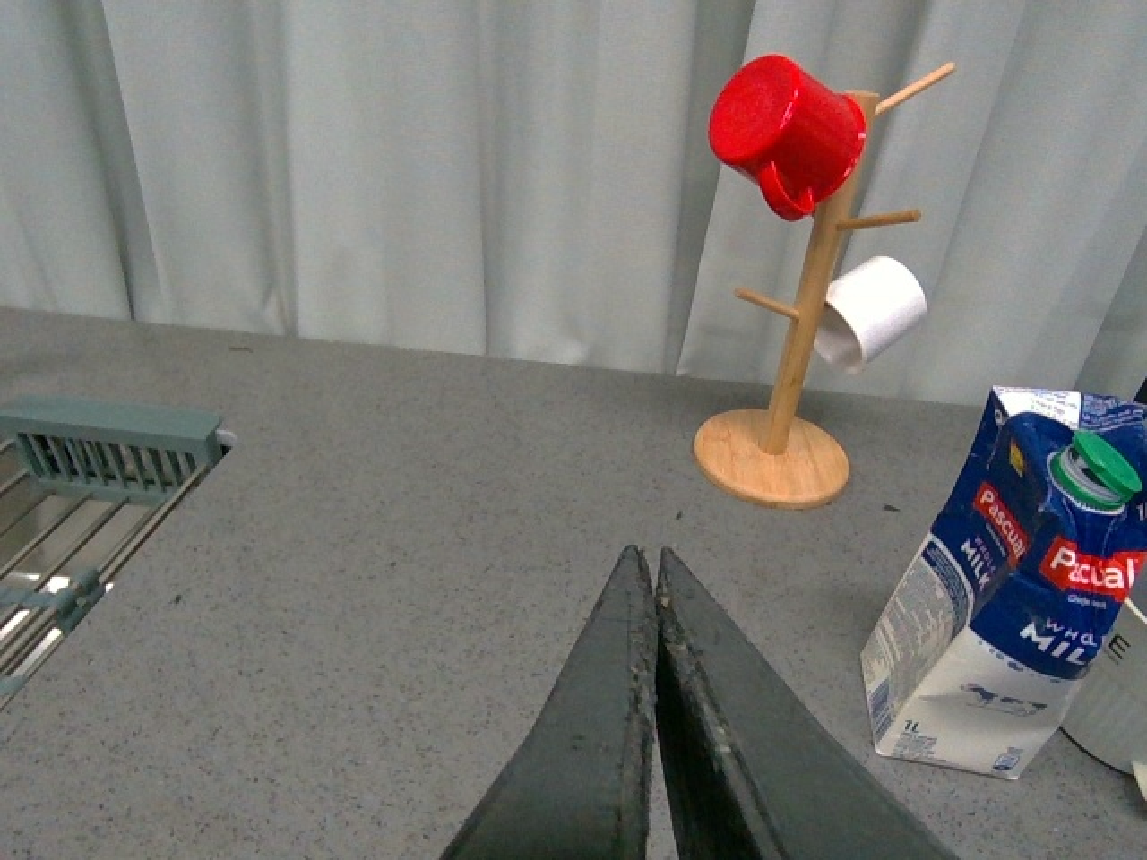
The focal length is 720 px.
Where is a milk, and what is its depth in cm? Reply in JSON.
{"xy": [1013, 583], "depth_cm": 30.3}
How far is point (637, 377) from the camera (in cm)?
72.5
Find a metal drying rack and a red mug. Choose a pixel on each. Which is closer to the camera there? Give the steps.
Metal drying rack: pixel (83, 491), depth ≈ 61.8 cm
Red mug: pixel (782, 133), depth ≈ 40.6 cm
Comparison: 40.6 < 61.8
Closer to the camera: red mug
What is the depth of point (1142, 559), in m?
0.280
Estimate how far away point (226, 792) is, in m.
0.352
